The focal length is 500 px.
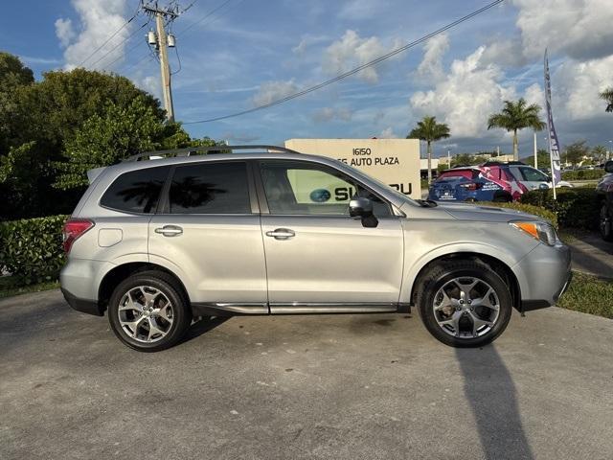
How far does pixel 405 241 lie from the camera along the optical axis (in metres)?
4.22

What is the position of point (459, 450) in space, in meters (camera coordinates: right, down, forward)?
(0.87, 1.25, 2.83)

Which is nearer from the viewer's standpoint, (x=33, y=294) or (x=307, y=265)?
(x=307, y=265)

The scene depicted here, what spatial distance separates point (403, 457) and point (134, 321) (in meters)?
2.71

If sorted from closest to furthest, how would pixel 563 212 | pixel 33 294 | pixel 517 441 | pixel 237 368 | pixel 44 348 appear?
pixel 517 441 < pixel 237 368 < pixel 44 348 < pixel 33 294 < pixel 563 212

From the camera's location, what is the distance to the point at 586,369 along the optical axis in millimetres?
3836

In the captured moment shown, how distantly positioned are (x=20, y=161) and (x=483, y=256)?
9246 millimetres

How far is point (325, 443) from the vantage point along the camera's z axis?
9.69 feet

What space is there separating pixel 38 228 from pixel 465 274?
7.17 m

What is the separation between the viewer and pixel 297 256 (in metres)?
4.25

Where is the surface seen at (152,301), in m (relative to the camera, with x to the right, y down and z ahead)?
(-1.37, 0.64, 4.43)

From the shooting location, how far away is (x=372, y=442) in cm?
294

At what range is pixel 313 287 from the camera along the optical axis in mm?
4277

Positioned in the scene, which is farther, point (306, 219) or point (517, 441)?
point (306, 219)

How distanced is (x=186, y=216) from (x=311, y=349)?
1.63 metres

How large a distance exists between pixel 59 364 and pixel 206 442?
2.09 metres

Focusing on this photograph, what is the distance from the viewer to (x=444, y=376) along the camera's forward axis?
3779mm

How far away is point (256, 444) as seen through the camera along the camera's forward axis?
2977 millimetres

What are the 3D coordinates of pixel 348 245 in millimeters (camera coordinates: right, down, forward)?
(352, 134, 4211)

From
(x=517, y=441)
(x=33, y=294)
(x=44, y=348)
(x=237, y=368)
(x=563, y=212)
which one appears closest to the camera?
(x=517, y=441)

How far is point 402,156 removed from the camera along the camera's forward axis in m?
11.1

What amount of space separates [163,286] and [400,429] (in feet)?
7.76
